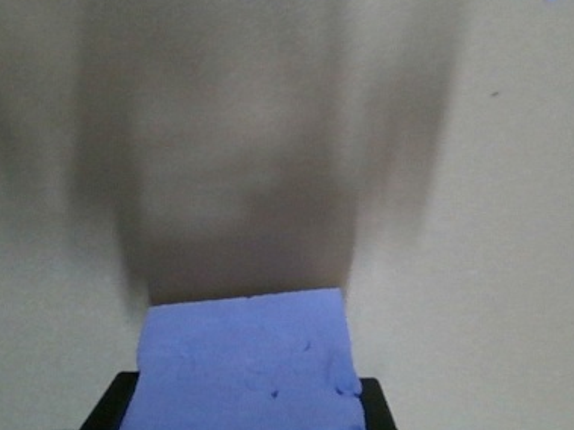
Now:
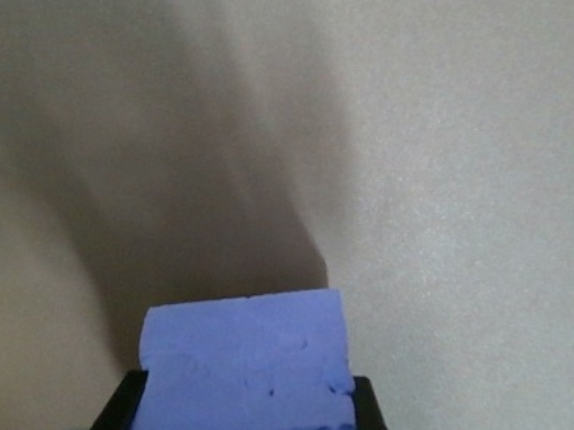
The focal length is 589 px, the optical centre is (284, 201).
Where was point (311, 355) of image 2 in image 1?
moved
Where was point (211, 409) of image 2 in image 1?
moved
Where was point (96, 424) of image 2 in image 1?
on the gripper
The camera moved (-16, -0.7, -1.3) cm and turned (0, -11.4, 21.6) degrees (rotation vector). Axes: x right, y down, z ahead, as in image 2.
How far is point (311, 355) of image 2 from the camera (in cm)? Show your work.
Match in image 1: it moved, so can't triangulate
Depth ≈ 15.0 cm
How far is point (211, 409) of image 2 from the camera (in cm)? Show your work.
Match in image 1: it moved, so can't triangulate
Depth ≈ 13.5 cm
